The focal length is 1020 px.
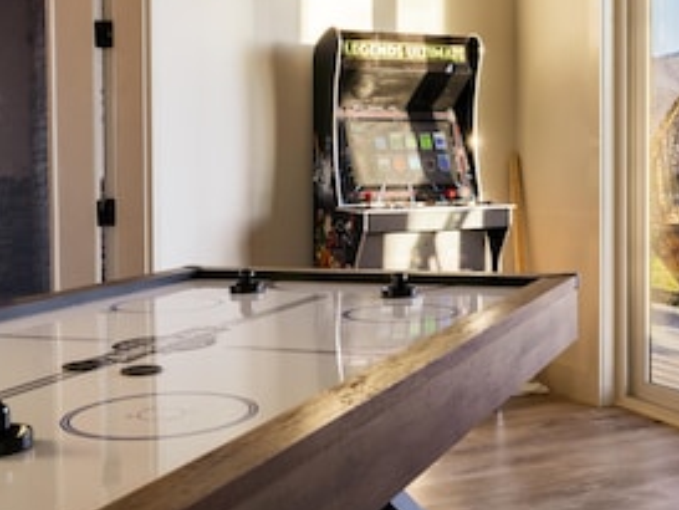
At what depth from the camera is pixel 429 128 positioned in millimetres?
4547

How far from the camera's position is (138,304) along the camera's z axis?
2.41m

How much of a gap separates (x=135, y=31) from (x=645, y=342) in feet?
8.15

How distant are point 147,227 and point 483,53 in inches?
71.6

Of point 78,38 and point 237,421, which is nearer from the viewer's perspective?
point 237,421

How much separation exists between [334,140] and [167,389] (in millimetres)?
2835

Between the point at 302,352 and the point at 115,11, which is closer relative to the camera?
the point at 302,352

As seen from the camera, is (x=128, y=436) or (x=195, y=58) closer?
(x=128, y=436)

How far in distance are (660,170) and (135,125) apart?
85.2 inches

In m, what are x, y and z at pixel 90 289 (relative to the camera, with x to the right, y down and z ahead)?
(-0.59, 0.08, 2.53)

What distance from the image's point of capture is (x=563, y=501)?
3.26m

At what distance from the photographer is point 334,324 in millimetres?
2044

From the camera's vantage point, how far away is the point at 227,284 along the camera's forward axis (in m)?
2.76

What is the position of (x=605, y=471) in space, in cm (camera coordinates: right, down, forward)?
(93, 75, 355)

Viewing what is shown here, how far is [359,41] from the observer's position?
425cm

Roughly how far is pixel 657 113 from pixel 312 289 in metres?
2.32

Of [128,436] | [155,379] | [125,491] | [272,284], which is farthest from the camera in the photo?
[272,284]

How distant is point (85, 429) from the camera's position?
1305 mm

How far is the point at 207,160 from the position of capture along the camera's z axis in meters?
4.22

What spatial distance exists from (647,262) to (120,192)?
2.23 meters

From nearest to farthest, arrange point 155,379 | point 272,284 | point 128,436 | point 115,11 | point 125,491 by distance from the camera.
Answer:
point 125,491, point 128,436, point 155,379, point 272,284, point 115,11

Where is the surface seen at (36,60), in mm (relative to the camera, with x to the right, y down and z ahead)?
(-1298, -843, 4525)

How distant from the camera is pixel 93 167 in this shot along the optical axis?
399 centimetres
